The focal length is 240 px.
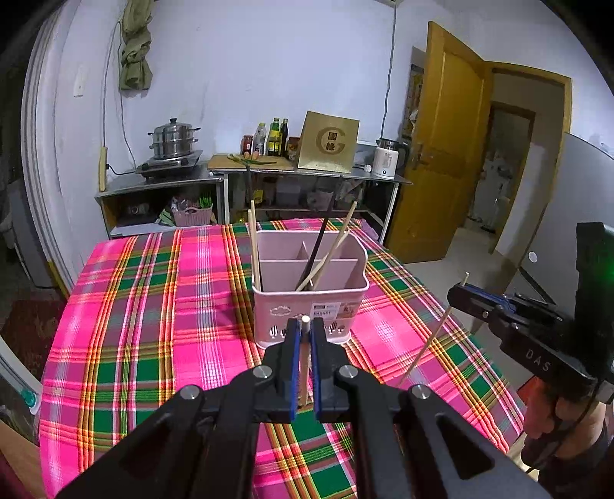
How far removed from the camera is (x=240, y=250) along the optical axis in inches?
20.52

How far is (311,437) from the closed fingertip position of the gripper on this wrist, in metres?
0.192

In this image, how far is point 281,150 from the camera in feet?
4.628

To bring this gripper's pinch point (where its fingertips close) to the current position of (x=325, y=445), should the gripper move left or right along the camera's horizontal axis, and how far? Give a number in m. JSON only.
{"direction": "right", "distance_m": 0.026}

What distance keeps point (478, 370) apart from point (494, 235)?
4055 mm

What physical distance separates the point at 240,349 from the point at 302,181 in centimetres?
141.2

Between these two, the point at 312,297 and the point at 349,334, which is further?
the point at 349,334

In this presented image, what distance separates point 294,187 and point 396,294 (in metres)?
1.230

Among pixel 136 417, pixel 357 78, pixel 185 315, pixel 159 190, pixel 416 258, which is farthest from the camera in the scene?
pixel 416 258

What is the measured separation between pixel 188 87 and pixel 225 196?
832mm

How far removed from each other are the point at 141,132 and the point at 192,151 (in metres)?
0.488

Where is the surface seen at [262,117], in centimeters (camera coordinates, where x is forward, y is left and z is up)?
(130.3, 26.8, 94.6)

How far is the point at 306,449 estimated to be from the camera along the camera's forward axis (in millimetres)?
209

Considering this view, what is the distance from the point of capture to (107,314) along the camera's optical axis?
307 mm

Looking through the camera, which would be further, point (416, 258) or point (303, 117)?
point (416, 258)

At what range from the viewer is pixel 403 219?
156.1 centimetres

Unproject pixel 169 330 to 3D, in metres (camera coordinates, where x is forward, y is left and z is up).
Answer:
(0.317, 0.211, -0.104)

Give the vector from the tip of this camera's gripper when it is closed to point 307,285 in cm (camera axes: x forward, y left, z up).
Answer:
(17.8, -0.5, 0.6)

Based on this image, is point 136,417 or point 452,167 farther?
point 452,167

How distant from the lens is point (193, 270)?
0.443 meters

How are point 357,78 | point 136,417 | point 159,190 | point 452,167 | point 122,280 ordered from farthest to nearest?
point 452,167 > point 357,78 > point 159,190 > point 122,280 > point 136,417

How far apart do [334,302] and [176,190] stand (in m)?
1.216

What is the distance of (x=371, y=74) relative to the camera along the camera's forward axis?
1237mm

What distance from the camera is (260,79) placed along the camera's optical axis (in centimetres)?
114.5

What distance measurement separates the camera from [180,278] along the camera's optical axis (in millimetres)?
417

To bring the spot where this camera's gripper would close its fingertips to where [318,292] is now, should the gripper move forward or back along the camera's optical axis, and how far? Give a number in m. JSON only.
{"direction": "forward", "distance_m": 0.145}

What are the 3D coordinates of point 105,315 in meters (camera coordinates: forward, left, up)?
(0.305, 0.357, -0.093)
